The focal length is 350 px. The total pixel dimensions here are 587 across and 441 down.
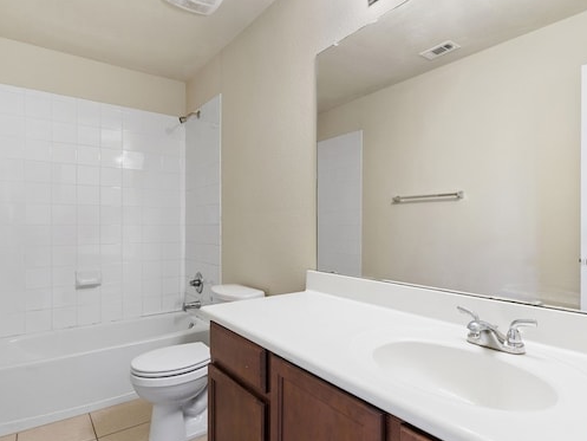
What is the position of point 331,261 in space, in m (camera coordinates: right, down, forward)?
(0.18, 0.19, 1.62)

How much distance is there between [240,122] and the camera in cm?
231

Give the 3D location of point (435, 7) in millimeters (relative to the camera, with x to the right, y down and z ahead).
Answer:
(502, -748, 1210)

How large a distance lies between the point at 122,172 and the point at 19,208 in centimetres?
69

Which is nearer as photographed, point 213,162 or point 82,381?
point 82,381

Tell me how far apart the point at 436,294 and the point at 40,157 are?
2.77 m

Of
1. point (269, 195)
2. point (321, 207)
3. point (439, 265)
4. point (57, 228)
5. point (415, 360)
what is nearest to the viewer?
point (415, 360)

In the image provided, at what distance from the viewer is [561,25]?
891 millimetres

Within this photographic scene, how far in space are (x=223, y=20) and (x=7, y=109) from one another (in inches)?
62.8

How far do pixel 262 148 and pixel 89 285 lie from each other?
174 centimetres

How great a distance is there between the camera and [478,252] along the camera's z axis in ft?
3.48

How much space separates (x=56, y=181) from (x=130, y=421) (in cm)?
172

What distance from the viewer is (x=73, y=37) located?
246cm

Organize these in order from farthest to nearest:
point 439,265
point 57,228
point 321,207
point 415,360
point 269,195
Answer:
1. point 57,228
2. point 269,195
3. point 321,207
4. point 439,265
5. point 415,360

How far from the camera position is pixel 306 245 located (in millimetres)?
1762

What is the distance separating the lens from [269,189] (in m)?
2.02

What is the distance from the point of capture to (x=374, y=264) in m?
1.41

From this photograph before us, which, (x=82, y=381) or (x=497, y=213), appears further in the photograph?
(x=82, y=381)

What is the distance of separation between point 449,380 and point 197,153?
254cm

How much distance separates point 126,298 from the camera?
9.48ft

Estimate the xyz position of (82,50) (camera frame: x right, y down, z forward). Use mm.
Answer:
(-1492, -1211, 2636)

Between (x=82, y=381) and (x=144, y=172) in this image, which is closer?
(x=82, y=381)

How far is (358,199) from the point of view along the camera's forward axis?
4.98 feet
